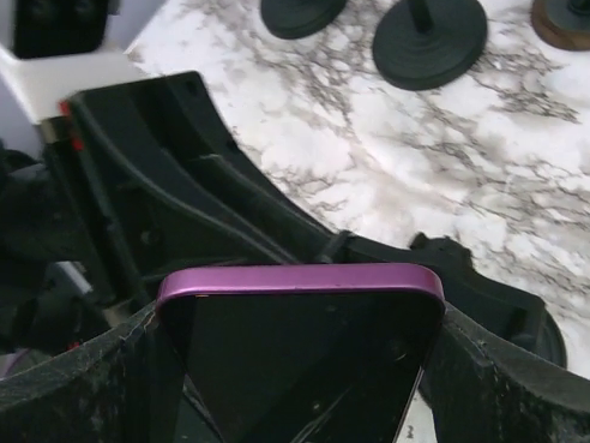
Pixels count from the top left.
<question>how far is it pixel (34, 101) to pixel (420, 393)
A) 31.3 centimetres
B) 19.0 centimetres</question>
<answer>A</answer>
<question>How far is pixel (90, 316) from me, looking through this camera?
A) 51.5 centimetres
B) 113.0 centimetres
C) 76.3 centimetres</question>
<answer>A</answer>
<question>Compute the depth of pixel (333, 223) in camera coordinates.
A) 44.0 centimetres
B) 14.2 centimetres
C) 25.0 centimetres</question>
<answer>A</answer>
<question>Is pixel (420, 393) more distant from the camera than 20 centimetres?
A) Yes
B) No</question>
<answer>A</answer>
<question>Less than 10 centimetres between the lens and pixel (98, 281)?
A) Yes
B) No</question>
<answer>B</answer>
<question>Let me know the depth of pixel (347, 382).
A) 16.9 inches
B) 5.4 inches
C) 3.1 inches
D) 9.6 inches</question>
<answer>B</answer>
